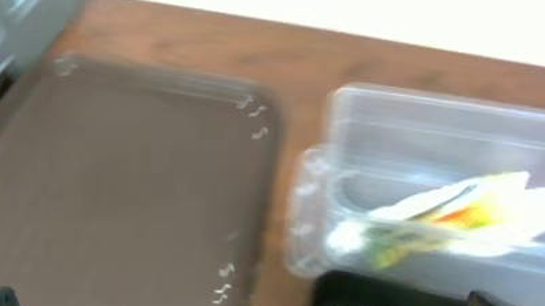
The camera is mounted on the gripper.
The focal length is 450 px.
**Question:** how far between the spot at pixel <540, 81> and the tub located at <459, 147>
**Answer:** Around 23.7 centimeters.

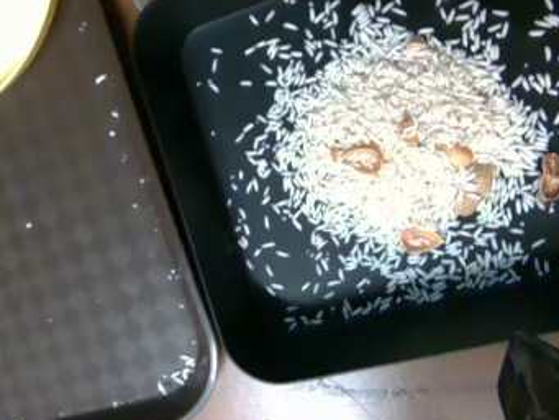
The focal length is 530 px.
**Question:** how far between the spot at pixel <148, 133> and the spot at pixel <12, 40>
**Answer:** Around 9.6 centimeters.

